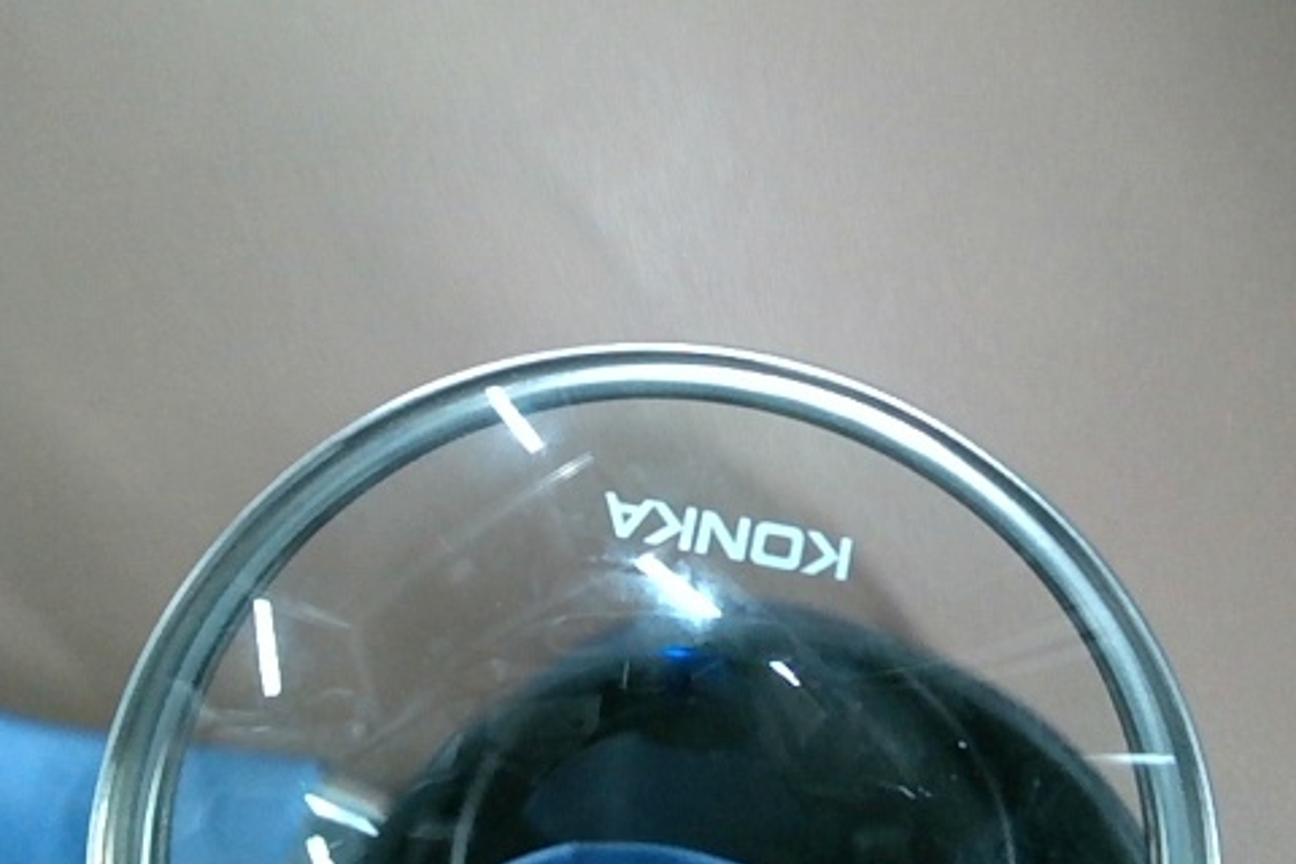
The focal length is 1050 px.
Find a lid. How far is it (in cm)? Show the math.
Location: (703, 600)
Endpoints: (132, 672), (1171, 681)
Apparent size = √((1171 - 132)² + (681 - 672)²) = 1039 px
Actual size ≈ 15.5 cm
Distance from the camera = focal length × actual size / apparent size = 1050 × 15.5 / 1039 = 15.7 cm
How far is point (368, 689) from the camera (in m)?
0.191
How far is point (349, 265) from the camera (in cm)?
26.9
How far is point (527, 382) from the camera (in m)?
0.156
